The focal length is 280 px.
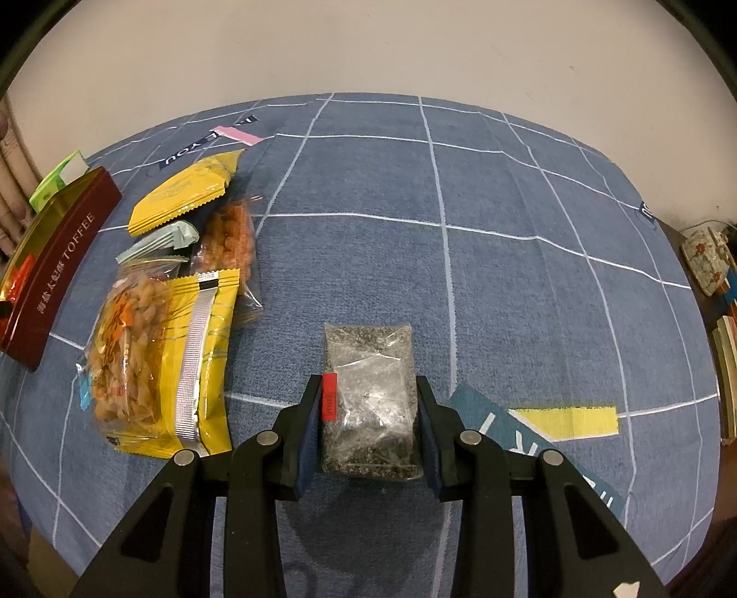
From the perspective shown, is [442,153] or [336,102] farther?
[336,102]

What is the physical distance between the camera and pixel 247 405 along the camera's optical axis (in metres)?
0.122

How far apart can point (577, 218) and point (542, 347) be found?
5.98 inches

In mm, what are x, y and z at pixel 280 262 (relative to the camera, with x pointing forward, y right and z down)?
(163, -52, -30)

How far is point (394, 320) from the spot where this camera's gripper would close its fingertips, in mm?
38

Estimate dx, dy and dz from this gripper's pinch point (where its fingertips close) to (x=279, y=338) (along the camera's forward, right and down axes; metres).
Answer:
(0.010, -0.045, -0.024)

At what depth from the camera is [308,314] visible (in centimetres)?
14.6

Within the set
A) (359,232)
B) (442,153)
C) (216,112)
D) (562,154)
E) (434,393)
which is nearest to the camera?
(434,393)

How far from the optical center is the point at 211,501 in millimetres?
60

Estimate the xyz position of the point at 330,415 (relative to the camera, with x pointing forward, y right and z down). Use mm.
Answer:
(97, -13, 36)

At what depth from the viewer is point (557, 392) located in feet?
0.402

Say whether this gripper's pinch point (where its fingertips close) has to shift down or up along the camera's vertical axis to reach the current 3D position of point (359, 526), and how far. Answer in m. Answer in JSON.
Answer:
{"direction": "down", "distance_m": 0.054}

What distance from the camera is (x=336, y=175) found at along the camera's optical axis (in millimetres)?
208

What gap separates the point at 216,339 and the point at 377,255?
3.96 inches

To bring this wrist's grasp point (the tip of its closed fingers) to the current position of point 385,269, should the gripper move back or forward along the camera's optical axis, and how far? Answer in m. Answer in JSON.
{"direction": "forward", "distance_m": 0.031}

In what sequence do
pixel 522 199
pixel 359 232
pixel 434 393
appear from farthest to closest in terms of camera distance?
pixel 522 199, pixel 359 232, pixel 434 393

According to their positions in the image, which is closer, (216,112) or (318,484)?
(318,484)

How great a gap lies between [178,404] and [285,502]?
64 millimetres

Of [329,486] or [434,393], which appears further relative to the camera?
[434,393]

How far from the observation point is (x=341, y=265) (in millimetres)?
162

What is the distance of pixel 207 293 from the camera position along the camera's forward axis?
0.416 feet

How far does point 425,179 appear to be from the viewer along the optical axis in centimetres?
20.6

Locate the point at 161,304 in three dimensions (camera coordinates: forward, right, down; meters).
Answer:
(0.116, -0.103, -0.004)

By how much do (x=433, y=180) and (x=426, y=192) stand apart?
0.020 m

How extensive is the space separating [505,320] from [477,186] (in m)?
0.124

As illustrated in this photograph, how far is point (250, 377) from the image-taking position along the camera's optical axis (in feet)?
0.421

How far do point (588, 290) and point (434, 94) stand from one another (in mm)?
344
